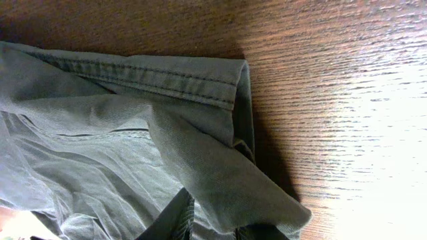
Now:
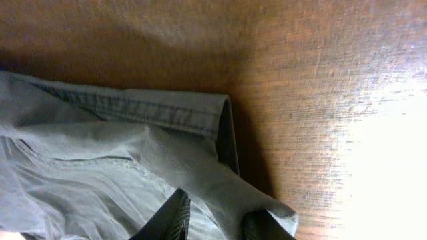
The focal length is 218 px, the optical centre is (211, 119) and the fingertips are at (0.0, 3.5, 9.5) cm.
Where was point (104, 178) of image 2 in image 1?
[111, 154]
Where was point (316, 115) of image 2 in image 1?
[337, 69]
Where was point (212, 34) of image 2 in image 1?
out of view
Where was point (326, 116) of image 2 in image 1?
[349, 70]
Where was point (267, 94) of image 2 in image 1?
[280, 47]
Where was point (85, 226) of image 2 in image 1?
[93, 204]
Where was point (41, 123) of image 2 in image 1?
[40, 96]
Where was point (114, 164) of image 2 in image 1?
[121, 136]
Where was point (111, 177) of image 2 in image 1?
[118, 152]
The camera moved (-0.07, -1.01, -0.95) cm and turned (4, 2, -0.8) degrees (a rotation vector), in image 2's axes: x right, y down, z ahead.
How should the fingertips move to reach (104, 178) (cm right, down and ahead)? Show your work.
Same point in image 1: (111, 154)
Lens distortion: small
With the camera's turn undone = (111, 154) rotated by (-4, -2, 0.8) degrees = (100, 169)
Disparity in y = 169 - 178 = -9 px, too small to triangulate
Estimated depth ≈ 15.0 cm
Right of the camera = (x - centre x) × depth / focal length = (104 - 211) × 15.0 / 218 = -7.4 cm
Down from the camera = (y - centre y) × depth / focal length = (178 - 119) × 15.0 / 218 = 4.1 cm
From the fingertips = (right, down, depth) - fingertips = (-7.4, 4.1, 15.0) - (0.0, 3.5, 9.5) = (-7.4, 0.6, 5.5) cm
Would the fingertips close on that exact spot? no
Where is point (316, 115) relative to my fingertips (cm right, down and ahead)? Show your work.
Same point in image 1: (337, 69)
Lens distortion: small
With the camera's turn undone = (337, 69) rotated by (-4, -2, 0.8) degrees = (326, 87)
Disparity in y = 87 - 115 = -28 px
Pixels from centre = 87 - 119 = -32 px
Depth = (focal length × move down - pixels from centre × move ahead) / disparity = (218 × (-1.01) - (-32) × (-0.95)) / (-28) = (-220.18 - 30.4) / (-28) = -250.58 / (-28) = 8.9 cm
Right of the camera = (x - centre x) × depth / focal length = (316 - 211) × 8.9 / 218 = 4.3 cm
Down from the camera = (y - centre y) × depth / focal length = (115 - 119) × 8.9 / 218 = -0.2 cm
From the fingertips = (right, down, depth) - fingertips = (4.3, -0.2, 8.9) - (0.0, 3.5, 9.5) = (4.3, -3.7, -0.6) cm
Would the fingertips close on that exact spot? no
